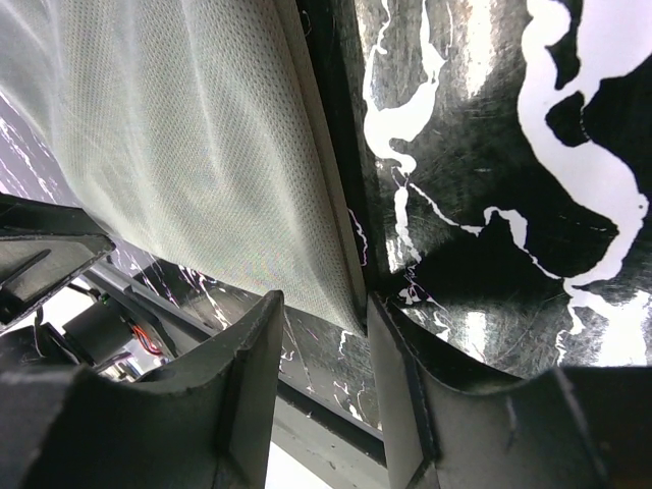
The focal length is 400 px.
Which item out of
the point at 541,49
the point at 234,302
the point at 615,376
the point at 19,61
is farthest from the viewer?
the point at 234,302

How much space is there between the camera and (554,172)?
3.23 inches

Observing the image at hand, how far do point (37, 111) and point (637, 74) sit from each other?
24.4 cm

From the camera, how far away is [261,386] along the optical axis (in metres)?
0.103

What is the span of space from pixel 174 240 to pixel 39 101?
95 mm

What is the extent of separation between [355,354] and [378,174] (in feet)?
0.334

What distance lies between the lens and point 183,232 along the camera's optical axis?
18.7 cm

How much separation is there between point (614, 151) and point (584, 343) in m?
0.053

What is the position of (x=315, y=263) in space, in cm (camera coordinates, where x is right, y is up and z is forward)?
(-0.5, -0.5, 13.9)

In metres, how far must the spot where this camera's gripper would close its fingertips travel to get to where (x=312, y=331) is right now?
0.057

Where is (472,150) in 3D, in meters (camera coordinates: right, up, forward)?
(0.032, 0.023, 0.091)

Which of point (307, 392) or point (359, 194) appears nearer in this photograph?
point (359, 194)

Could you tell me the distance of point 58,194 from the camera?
1.262ft

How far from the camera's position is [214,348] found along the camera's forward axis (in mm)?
92

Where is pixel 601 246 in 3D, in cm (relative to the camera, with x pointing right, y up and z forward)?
(5.8, 0.1, 8.5)

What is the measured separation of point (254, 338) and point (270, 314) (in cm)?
2.2

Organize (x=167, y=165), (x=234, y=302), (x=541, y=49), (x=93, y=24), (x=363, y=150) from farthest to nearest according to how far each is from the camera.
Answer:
1. (x=234, y=302)
2. (x=167, y=165)
3. (x=93, y=24)
4. (x=363, y=150)
5. (x=541, y=49)

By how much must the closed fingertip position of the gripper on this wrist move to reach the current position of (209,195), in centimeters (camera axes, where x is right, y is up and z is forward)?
(-4.5, 4.0, 0.5)

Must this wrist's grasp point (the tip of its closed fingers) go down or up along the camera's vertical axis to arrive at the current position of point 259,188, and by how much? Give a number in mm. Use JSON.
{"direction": "up", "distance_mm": 39}

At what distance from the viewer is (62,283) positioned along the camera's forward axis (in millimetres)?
261

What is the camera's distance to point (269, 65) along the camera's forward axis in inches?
3.87

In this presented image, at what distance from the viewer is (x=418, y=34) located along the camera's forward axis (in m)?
0.083

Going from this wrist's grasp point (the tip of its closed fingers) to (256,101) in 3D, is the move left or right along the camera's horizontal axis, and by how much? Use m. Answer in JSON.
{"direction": "left", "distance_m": 0.018}

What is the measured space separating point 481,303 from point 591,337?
1.11 inches

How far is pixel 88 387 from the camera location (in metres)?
0.036

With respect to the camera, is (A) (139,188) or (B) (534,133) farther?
(A) (139,188)
